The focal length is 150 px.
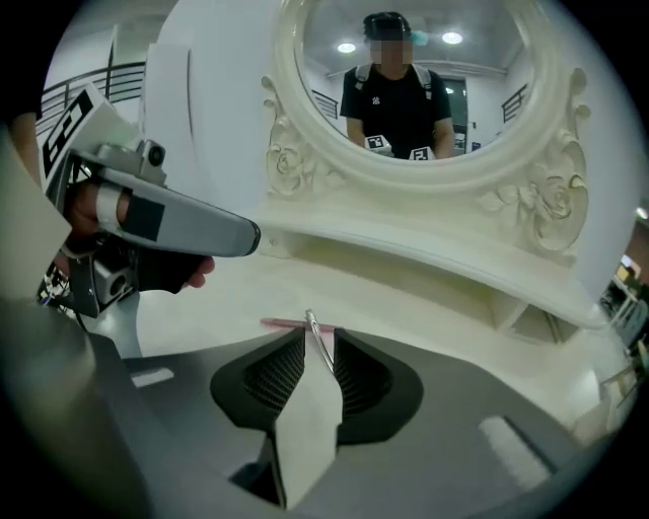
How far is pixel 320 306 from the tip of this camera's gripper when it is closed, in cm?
11.0

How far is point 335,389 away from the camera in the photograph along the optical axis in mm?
121

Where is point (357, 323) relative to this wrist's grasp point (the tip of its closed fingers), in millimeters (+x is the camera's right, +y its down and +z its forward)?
(51, 36, 79)

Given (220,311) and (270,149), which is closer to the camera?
(220,311)

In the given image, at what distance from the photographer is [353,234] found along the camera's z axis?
19.6 cm

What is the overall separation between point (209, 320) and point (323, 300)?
0.608 feet

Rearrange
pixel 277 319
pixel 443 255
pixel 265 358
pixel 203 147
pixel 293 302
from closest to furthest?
pixel 265 358 → pixel 443 255 → pixel 277 319 → pixel 293 302 → pixel 203 147

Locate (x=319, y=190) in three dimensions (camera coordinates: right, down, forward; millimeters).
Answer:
(-6, -139, 316)

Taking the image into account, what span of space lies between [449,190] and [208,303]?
0.43 meters

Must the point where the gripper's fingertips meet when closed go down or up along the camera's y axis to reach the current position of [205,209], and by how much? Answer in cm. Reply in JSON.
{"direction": "up", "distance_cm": 7.7}

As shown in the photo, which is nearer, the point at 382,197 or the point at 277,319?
the point at 277,319

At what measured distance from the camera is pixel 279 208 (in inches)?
13.69

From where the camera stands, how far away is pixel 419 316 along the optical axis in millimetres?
181

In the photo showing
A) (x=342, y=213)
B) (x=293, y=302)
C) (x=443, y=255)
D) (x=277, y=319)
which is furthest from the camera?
(x=342, y=213)

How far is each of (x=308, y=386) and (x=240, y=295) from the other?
0.601ft

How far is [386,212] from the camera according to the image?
26.0 centimetres

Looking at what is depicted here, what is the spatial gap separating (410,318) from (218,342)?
10.33 inches

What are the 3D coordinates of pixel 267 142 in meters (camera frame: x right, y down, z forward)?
(-0.143, -0.289, 0.331)

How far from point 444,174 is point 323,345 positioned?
0.28m

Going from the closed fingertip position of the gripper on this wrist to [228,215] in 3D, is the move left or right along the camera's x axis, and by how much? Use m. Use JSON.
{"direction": "left", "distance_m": 0.045}

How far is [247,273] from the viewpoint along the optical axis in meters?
0.29

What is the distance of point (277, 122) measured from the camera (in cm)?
27.7

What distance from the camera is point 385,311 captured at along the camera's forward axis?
0.645 feet

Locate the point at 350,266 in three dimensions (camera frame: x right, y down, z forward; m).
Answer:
(0.052, 0.022, 0.286)

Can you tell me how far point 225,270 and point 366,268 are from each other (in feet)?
0.97

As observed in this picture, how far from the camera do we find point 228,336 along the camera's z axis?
0.18 m

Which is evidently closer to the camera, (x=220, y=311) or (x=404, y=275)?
(x=220, y=311)
